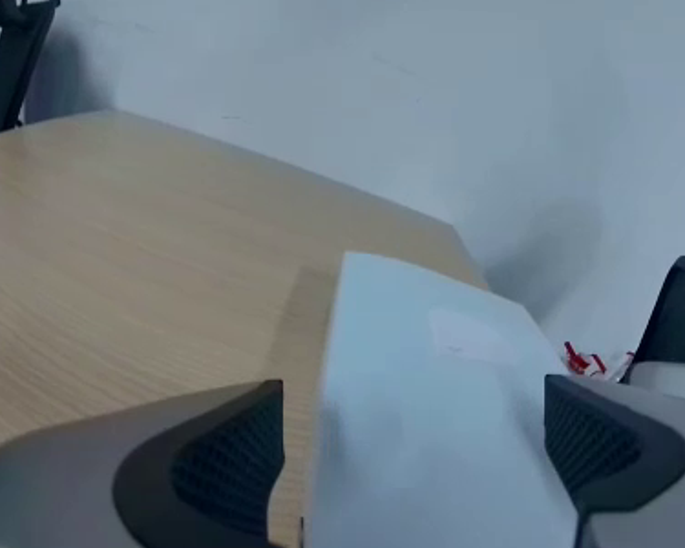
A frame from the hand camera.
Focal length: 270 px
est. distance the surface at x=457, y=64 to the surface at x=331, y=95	29.6 centimetres
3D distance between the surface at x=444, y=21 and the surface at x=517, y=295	82.4 centimetres
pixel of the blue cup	Not in this picture
